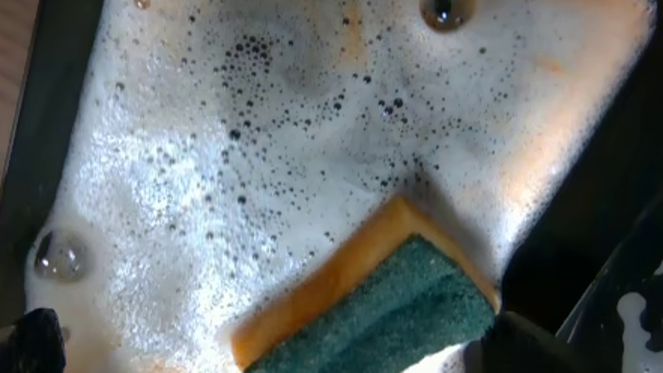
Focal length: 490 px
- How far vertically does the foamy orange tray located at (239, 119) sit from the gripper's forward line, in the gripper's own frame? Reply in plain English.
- Approximately 9 mm up.
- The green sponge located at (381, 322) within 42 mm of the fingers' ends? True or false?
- false
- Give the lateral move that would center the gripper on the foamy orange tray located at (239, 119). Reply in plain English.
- I'd say 12 mm left.
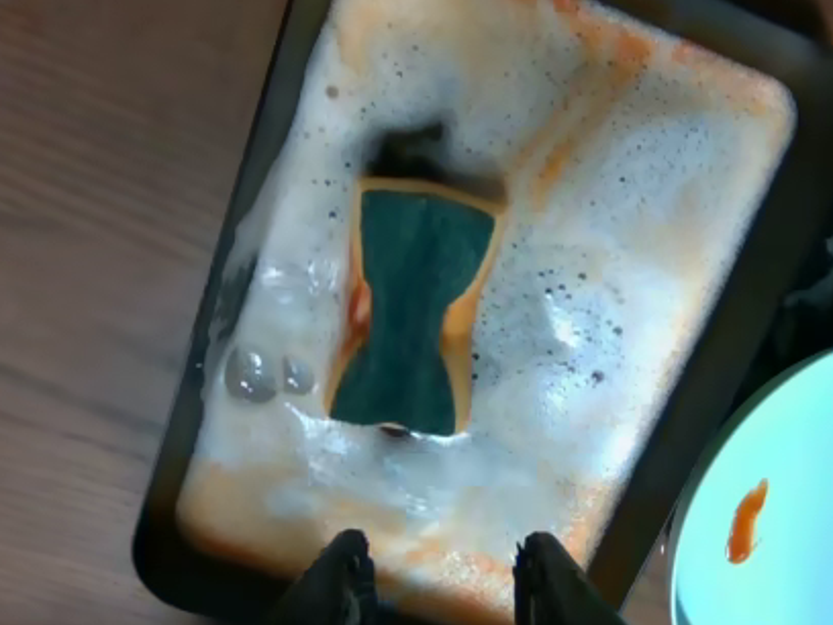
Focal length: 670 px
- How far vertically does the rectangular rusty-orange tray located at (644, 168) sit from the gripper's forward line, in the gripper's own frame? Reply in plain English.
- Approximately 18 mm up.
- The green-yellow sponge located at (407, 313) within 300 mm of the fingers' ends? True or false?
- true
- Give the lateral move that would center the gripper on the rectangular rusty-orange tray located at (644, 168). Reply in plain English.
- I'd say 76 mm right.
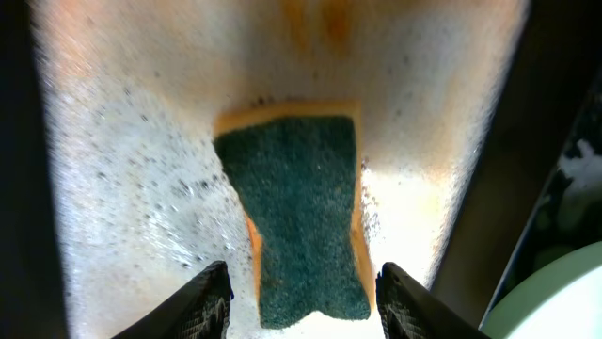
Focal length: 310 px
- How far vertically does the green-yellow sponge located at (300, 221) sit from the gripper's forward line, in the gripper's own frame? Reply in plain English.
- Approximately 6 mm up.
